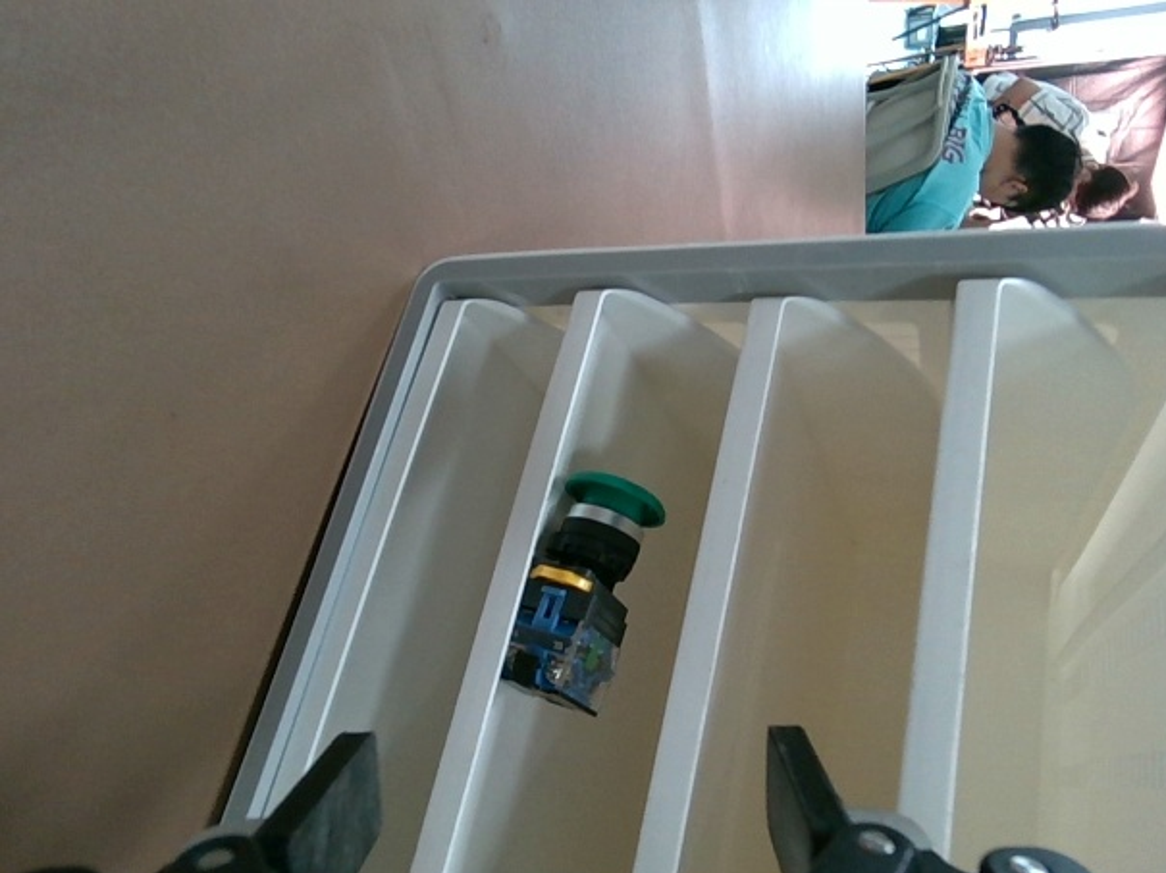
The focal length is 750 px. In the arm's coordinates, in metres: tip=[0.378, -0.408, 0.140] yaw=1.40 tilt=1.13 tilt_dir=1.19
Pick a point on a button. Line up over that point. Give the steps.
Button: pixel (579, 608)
Going straight down, the gripper lands at: (153, 625)
Error right in the image ≈ 0.072 m
Error up in the image ≈ -0.005 m, ignoring height (the point only appears above the landing spot because of the viewpoint)
Image right, in the arm's axes = (cos(yaw), sin(yaw)) = (cos(1.40), sin(1.40)) = (0.170, 0.985)
Image up, in the arm's axes = (-sin(yaw), cos(yaw)) = (-0.985, 0.170)
Move = error right × image right + error up × image up = 0.072 × (0.170, 0.985) + (-0.005) × (-0.985, 0.170) = (0.017, 0.070) m
Goal = tip + move = (0.378, -0.408) + (0.017, 0.070) = (0.395, -0.338) m
Length of the move = √(0.017² + 0.070²) = 0.072 m
Already lined up (within 0.02 m)? 0.072 ≥ 0.02, so no
